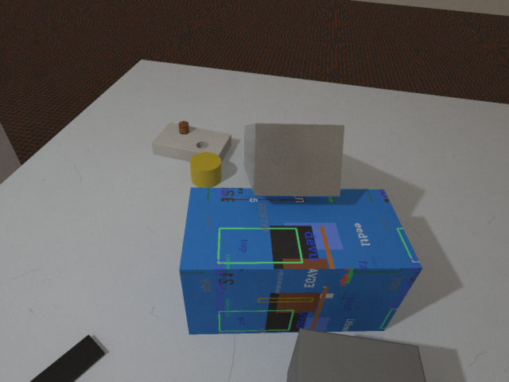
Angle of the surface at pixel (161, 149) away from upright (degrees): 1°
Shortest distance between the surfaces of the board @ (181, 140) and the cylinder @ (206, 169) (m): 0.005 metres
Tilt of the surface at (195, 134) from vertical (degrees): 90°
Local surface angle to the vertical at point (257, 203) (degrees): 90°
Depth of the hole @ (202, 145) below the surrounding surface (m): 0.007 metres
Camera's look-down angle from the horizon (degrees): 41°
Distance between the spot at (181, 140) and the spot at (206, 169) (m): 0.064 metres
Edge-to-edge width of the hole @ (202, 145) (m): 0.013 metres
